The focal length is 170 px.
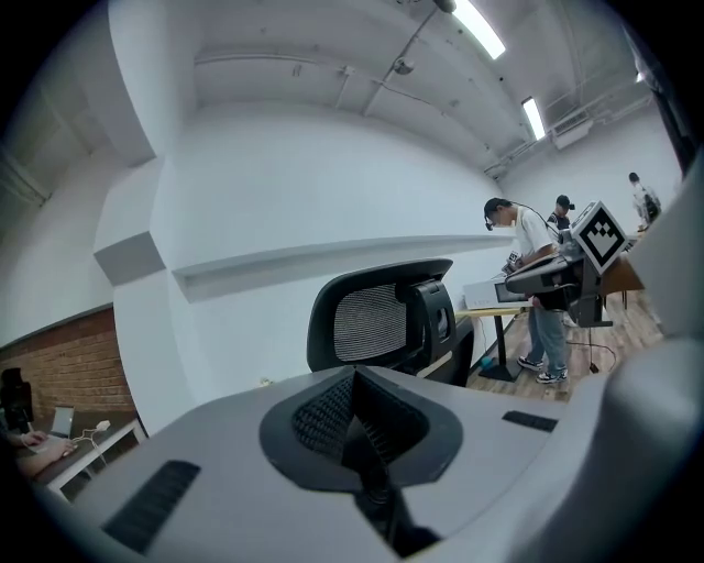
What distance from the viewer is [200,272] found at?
0.70 meters

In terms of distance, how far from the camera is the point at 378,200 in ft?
3.89

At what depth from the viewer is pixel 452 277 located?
1587 millimetres

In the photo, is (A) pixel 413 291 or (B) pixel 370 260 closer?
(A) pixel 413 291

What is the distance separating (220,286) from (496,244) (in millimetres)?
3727

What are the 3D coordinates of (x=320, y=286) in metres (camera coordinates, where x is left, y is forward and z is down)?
(0.203, 1.021, 0.030)

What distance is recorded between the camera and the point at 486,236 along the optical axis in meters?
2.07

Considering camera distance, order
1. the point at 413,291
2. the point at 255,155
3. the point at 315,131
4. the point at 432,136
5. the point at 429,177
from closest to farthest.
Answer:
the point at 413,291 < the point at 255,155 < the point at 315,131 < the point at 429,177 < the point at 432,136

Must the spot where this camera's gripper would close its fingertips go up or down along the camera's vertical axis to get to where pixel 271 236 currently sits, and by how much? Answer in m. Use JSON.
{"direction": "up", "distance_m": 0.290}

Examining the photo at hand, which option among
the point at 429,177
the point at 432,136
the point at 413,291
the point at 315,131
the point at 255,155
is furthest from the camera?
the point at 432,136

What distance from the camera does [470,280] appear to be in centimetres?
173.7

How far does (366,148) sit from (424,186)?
69.3 cm

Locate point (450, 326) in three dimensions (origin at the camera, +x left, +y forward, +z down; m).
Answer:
(-0.158, 0.242, 0.072)

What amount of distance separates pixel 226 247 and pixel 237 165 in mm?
579

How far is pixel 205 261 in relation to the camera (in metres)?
0.65

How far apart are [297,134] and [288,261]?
41.11 inches

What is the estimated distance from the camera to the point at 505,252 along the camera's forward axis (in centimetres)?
258.1

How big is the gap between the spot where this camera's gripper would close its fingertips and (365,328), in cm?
14.8

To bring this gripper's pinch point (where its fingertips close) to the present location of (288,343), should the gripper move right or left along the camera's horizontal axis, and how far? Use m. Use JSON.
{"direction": "left", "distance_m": 0.371}

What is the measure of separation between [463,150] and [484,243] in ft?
5.89

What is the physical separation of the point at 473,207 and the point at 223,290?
2981mm

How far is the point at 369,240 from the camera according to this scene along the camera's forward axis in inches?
43.18

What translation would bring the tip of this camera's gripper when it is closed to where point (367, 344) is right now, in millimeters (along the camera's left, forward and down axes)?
(-16, 149, 49)

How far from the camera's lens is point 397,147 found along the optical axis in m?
1.52

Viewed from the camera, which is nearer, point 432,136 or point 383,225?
point 383,225

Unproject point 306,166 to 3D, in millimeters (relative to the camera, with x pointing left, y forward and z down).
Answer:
(323, 990, -796)
